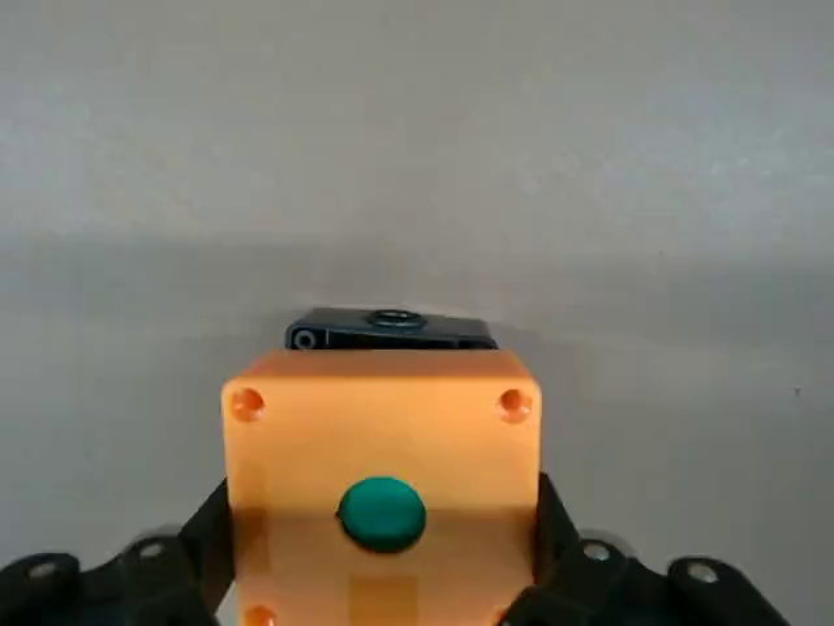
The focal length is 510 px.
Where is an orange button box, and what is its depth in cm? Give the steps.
Position in the image: (381, 484)
Opposite edges: (228, 487), (536, 487)
Size in the image = 536 - 228 = 308 px
Actual size ~ 7.5 cm
Distance from the camera = focal length * actual size / size in the image = 510 * 7.5 / 308 = 12.4 cm
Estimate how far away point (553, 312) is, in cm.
19.4
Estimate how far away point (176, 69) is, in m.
0.180
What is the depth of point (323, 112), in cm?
18.2
